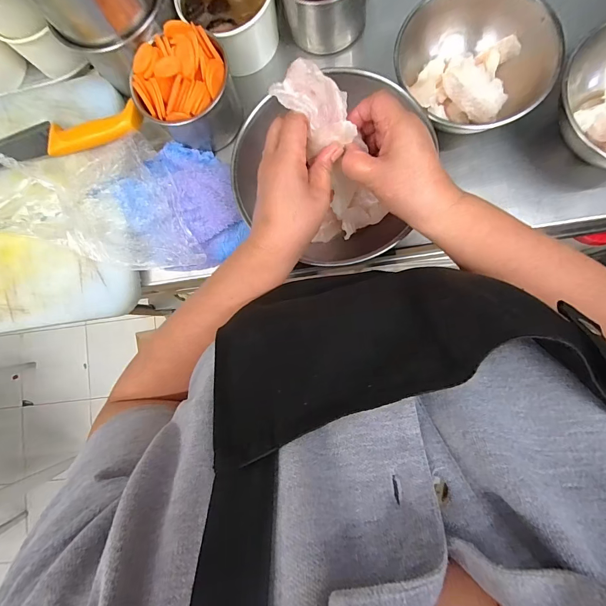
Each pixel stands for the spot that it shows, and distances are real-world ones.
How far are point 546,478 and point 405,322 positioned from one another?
0.093m

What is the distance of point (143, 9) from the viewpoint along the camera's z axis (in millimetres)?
403

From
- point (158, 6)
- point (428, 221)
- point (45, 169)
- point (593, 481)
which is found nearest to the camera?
point (593, 481)

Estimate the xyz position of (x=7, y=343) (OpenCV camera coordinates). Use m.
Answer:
(-1.227, 0.170, 1.434)

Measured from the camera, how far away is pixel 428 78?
0.410m

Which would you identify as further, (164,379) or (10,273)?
(10,273)

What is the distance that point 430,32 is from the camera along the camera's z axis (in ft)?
1.280

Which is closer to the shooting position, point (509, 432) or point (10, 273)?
point (509, 432)

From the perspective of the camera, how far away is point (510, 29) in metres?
0.398

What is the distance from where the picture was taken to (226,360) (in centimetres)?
21.4

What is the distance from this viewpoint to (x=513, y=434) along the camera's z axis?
153mm

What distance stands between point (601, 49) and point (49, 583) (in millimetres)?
609

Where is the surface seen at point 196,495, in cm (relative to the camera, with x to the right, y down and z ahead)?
(-4.6, 8.3, 14.9)

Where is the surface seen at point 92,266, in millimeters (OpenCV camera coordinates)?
(-290, -50, 473)

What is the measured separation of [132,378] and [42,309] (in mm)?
275

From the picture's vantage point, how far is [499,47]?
0.400 m

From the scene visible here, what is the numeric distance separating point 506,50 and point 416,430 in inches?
18.48

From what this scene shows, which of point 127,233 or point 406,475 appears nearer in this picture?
point 406,475

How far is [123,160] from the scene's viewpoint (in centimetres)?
44.6

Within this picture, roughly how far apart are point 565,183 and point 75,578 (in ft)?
1.845

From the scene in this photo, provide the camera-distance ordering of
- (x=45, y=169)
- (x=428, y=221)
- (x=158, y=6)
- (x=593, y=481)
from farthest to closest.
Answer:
(x=45, y=169) > (x=158, y=6) > (x=428, y=221) > (x=593, y=481)

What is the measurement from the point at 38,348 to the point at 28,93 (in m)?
1.332

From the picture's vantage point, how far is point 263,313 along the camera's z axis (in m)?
0.257
